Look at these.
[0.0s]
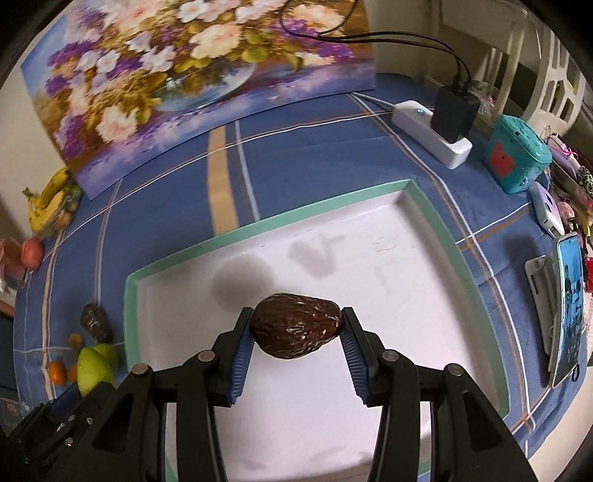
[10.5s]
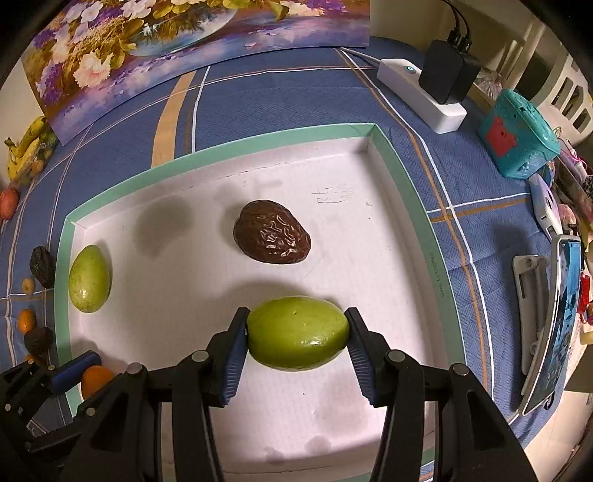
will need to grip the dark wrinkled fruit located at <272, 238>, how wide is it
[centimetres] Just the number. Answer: 4.5
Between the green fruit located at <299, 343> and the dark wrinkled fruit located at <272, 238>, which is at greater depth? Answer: dark wrinkled fruit
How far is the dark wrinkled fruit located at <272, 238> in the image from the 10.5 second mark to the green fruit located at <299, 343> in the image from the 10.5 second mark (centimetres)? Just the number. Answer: 5.7
